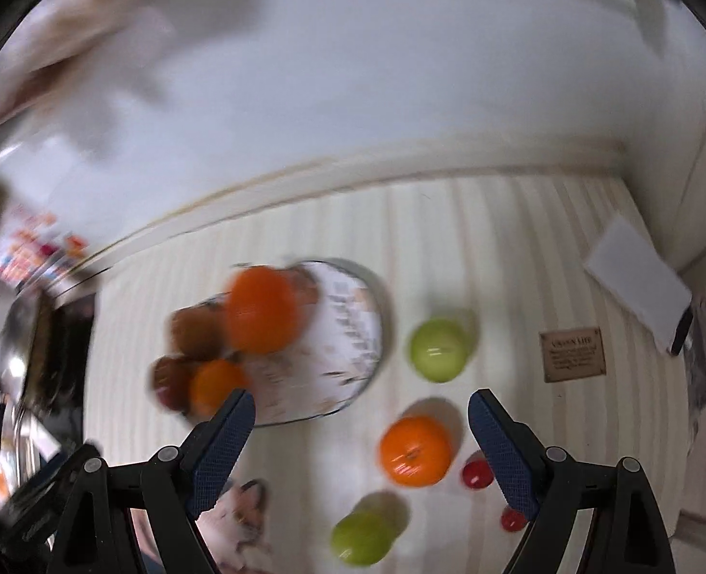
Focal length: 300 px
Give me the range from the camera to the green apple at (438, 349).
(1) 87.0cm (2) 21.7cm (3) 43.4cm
(2) 21.7cm

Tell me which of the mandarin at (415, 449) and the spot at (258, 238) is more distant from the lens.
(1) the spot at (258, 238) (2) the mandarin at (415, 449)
(1) the spot at (258, 238)

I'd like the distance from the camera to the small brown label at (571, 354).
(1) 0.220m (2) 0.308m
(1) 0.220m

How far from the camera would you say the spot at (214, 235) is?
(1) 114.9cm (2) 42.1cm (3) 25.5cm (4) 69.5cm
(2) 42.1cm

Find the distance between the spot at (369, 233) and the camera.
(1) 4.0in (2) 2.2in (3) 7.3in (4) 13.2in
(4) 13.2in

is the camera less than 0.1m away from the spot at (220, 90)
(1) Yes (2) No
(2) No

